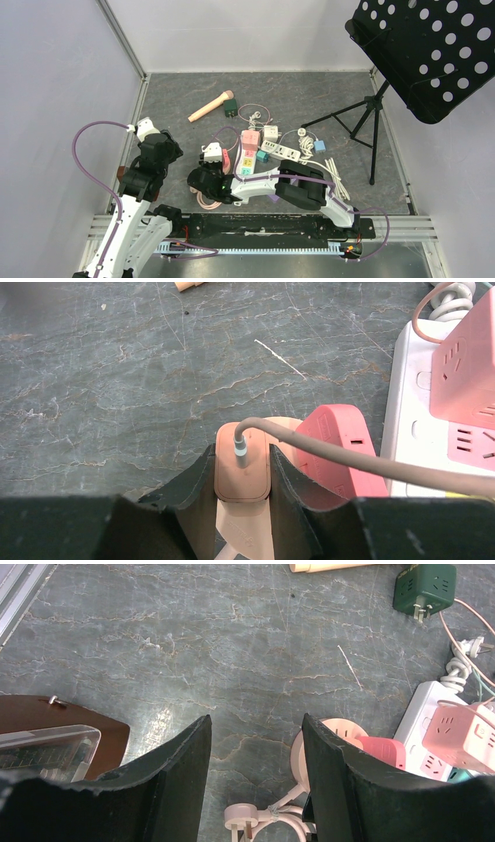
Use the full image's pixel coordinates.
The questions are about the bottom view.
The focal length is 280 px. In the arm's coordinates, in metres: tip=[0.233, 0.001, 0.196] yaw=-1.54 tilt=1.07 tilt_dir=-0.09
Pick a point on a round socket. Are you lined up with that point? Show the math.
Round socket: at (344, 728)
Going straight down, the gripper lands at: (223, 730)
Offset right in the image ≈ 0.142 m
Offset up in the image ≈ 0.003 m
Image right, in the arm's axes = (cos(yaw), sin(yaw)) = (cos(-1.54), sin(-1.54)) = (0.031, -1.000)
Image up, in the arm's axes = (-sin(yaw), cos(yaw)) = (1.000, 0.031)
Move = offset right × image right + offset up × image up = 0.142 × (0.031, -1.000) + 0.003 × (1.000, 0.031) = (0.007, -0.142) m
New position = tip + move = (0.233, 0.001) + (0.007, -0.142) = (0.240, -0.141) m
Distance to move = √(0.007² + (-0.142)²) = 0.142 m
Lined up (within 0.02 m)? 0.142 ≥ 0.02, so no
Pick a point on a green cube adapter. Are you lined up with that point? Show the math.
Green cube adapter: at (424, 588)
Going straight down, the gripper lands at: (223, 730)
Offset right in the image ≈ 0.248 m
Offset up in the image ≈ 0.181 m
Image right, in the arm's axes = (cos(yaw), sin(yaw)) = (cos(-1.54), sin(-1.54)) = (0.031, -1.000)
Image up, in the arm's axes = (-sin(yaw), cos(yaw)) = (1.000, 0.031)
Move = offset right × image right + offset up × image up = 0.248 × (0.031, -1.000) + 0.181 × (1.000, 0.031) = (0.189, -0.242) m
New position = tip + move = (0.233, 0.001) + (0.189, -0.242) = (0.422, -0.241) m
Distance to move = √(0.189² + (-0.242)²) = 0.307 m
Lined up (within 0.02 m)? 0.307 ≥ 0.02, so no
